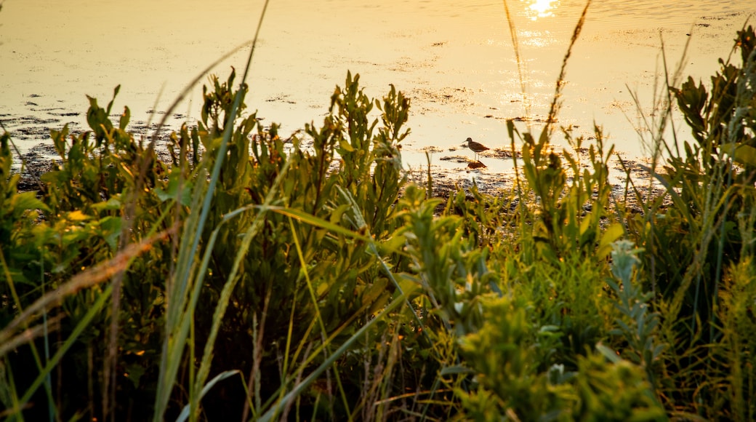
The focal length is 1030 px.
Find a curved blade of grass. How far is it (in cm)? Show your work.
Pixel: (67, 345)
Opposite edges: (16, 409), (111, 284)
Span in the image = √((111 − 16)² + (409 − 284)²) = 157 px
True span ≈ 32.0 cm
Distance = focal length × true span ÷ span in the image = 1030 × 32.0 ÷ 157 = 209.9 cm
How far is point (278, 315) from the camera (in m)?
2.63
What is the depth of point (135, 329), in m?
2.58
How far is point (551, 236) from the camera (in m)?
2.54
